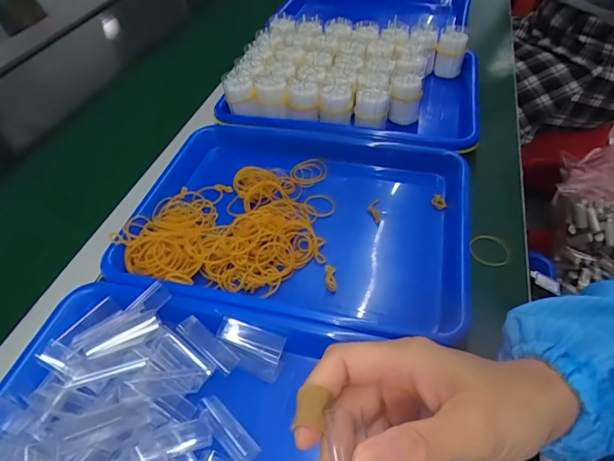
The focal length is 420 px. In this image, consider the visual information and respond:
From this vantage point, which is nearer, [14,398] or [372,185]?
[14,398]

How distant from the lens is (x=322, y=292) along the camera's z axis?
38.5cm

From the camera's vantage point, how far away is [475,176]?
51.0 cm

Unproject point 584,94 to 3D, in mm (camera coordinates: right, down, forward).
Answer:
(579, -283, 880)

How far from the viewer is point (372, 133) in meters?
0.494

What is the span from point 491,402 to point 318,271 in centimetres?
21.9

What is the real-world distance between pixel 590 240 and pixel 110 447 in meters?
0.920

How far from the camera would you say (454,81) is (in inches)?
24.15

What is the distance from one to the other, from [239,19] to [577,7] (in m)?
0.767

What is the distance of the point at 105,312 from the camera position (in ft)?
1.155

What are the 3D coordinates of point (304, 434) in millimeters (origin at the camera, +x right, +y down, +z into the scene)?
(-1, 94, 195)

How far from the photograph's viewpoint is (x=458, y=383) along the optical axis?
209 mm

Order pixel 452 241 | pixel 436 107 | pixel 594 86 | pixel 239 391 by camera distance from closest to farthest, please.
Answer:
pixel 239 391
pixel 452 241
pixel 436 107
pixel 594 86

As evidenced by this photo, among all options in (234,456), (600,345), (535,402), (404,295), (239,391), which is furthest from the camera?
(404,295)

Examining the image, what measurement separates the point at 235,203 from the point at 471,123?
0.292m

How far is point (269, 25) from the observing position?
23.90 inches

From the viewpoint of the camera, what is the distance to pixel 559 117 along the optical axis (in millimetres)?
906

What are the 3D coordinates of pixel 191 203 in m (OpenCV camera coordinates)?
(-0.126, -0.030, 0.461)

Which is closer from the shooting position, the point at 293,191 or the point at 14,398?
the point at 14,398

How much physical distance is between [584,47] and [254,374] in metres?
0.968

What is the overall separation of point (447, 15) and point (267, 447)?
0.816m

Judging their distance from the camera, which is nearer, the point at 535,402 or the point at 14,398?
the point at 535,402

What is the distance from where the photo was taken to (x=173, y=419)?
0.297 metres
